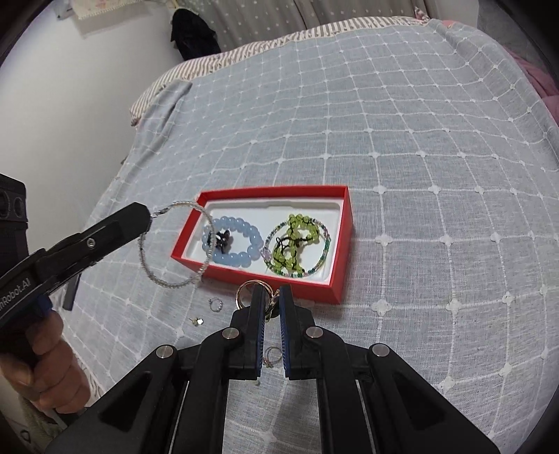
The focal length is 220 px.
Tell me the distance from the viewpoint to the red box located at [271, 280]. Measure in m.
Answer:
Approximately 0.163 metres.
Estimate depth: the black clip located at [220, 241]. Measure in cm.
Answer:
Approximately 21.9 centimetres.
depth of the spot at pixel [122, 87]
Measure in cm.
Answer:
Approximately 119.6 centimetres.
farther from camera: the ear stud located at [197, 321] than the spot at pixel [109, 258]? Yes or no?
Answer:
No.
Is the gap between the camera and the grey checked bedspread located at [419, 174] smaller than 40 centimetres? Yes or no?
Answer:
Yes.
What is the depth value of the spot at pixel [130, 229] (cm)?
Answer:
Approximately 9.3 centimetres.
